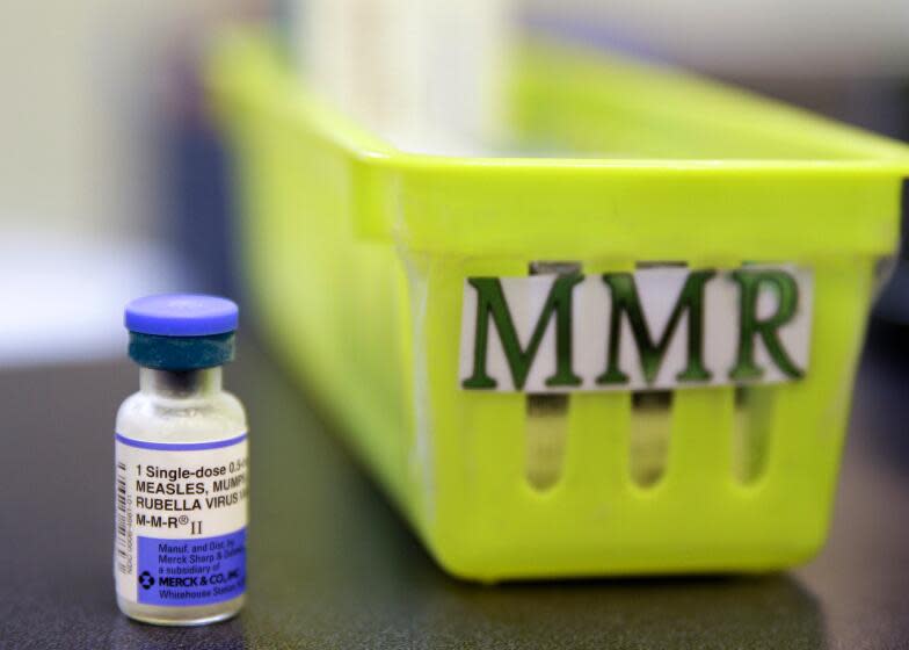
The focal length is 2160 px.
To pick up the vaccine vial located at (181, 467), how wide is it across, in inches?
The estimated width of the vaccine vial located at (181, 467) is 0.6 in.

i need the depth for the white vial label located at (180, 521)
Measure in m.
From where the picture was taken, the white vial label located at (180, 521) is about 0.269 m away.

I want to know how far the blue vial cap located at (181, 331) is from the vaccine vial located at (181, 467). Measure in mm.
From the blue vial cap located at (181, 331) to the vaccine vial located at (181, 467) it is 17 mm.

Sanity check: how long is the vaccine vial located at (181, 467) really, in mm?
The span of the vaccine vial located at (181, 467) along its longest direction is 41 mm.

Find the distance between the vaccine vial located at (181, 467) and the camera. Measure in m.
Seen from the camera, the vaccine vial located at (181, 467) lies at a depth of 0.269 m.

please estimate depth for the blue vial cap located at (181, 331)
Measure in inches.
From the viewpoint of this photo, the blue vial cap located at (181, 331) is 10.5 in away.

